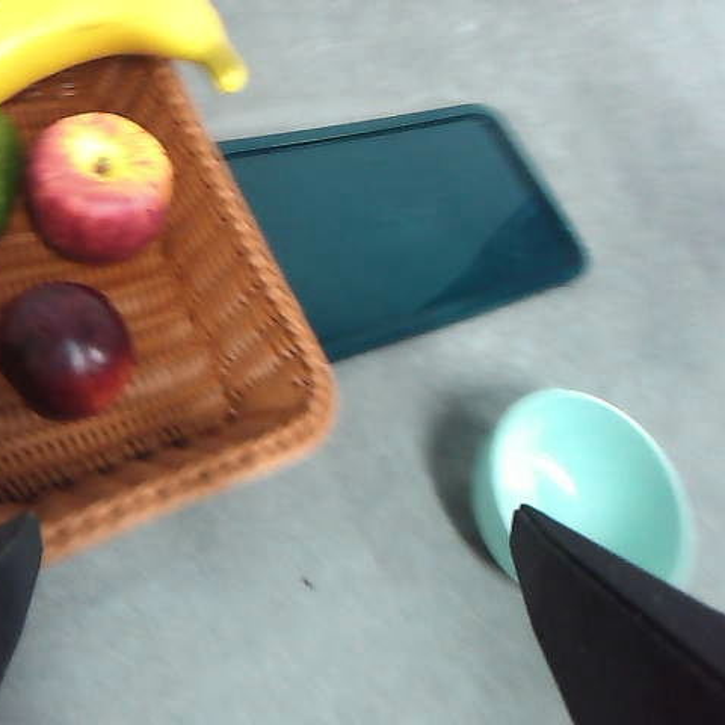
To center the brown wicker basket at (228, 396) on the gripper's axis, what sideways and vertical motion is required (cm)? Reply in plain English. Aligning the claw with the brown wicker basket at (228, 396) in gripper coordinates takes 2.8 cm to the left and 7.5 cm down.
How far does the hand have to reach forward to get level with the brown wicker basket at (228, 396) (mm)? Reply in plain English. The axial distance from the jaws to the brown wicker basket at (228, 396) is 235 mm.
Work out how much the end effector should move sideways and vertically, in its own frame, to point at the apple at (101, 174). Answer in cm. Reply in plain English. In the gripper's own frame, pointing the fingers straight at the apple at (101, 174) calls for a shift of 8.6 cm to the left and 4.0 cm up.
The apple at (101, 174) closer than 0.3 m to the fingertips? Yes.
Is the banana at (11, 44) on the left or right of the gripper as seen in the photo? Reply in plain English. Horizontally, the banana at (11, 44) is offset from the gripper to the left.
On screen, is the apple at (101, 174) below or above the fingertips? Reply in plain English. The apple at (101, 174) appears above the fingertips in the image.
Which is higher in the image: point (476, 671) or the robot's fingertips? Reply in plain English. In the image, the robot's fingertips appear higher than point (476, 671).
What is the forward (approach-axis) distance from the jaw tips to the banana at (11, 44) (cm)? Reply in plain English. Looking down the gripper's axis, the fingertips are behind the banana at (11, 44) by 27.9 cm.
